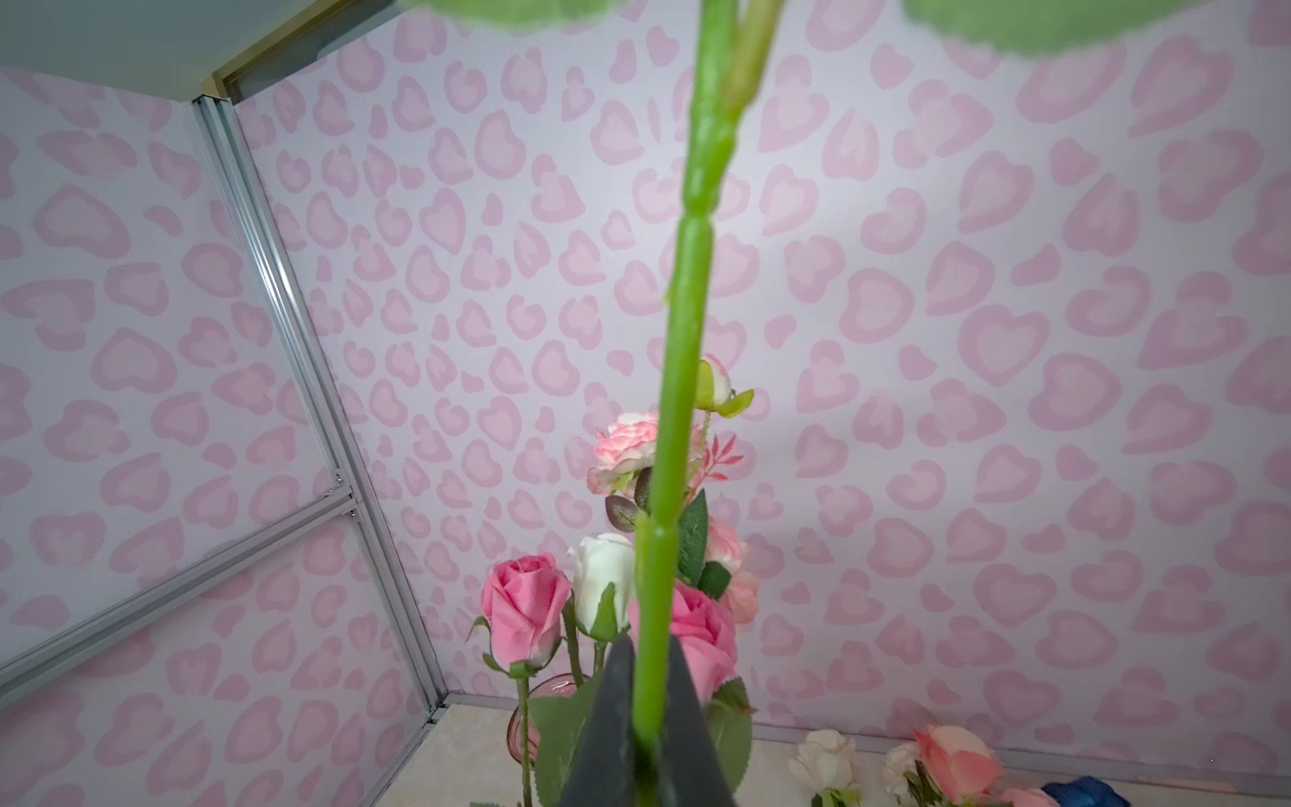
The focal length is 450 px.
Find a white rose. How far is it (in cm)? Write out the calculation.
Location: (822, 766)
Endpoints: (789, 761), (850, 761)
Span in pixels = 850 − 789 = 61 px
Actual span ≈ 7.4 cm
Depth = focal length × actual span / span in pixels = 450 × 7.4 / 61 = 54.6 cm
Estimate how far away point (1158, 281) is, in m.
0.394
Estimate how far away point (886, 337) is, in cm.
47.7
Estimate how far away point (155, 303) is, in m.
0.561
